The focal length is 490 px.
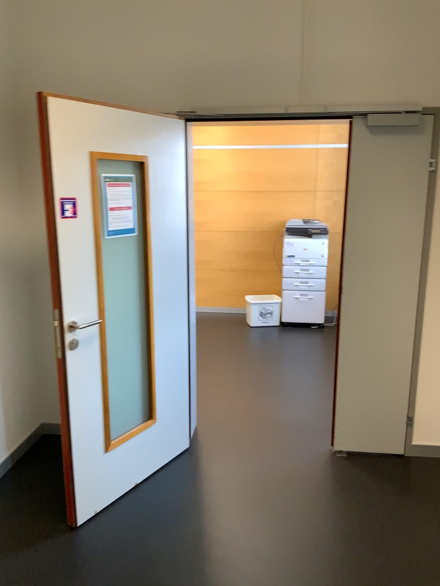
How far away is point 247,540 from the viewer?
229 centimetres

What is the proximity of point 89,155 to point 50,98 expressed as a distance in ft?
0.91

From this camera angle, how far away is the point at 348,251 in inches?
111

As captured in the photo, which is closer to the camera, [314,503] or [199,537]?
[199,537]

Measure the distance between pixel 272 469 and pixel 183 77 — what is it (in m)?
2.30

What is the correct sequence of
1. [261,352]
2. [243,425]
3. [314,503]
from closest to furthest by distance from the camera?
1. [314,503]
2. [243,425]
3. [261,352]

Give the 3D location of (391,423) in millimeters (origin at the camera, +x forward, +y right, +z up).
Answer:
(2994, 1058, -839)

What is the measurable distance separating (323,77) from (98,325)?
1775 millimetres

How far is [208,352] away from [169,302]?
7.03 ft

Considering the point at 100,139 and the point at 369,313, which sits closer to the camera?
the point at 100,139

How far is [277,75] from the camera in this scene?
106 inches

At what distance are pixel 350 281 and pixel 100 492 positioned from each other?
1.78 meters

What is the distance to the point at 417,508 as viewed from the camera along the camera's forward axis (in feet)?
8.23

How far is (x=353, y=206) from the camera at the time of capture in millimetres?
2758

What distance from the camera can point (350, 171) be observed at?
2.74 m

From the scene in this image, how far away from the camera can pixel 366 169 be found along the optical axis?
2713 millimetres

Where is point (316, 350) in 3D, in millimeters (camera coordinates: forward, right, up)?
(4949, 983, -645)

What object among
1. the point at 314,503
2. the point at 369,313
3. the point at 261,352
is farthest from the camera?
the point at 261,352

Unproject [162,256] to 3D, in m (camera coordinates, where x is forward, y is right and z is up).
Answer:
(2.73, -0.31, 0.17)

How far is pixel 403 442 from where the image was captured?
3008 millimetres

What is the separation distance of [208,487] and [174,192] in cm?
165

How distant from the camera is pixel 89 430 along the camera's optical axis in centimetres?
238

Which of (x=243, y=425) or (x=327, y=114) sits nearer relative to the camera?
(x=327, y=114)
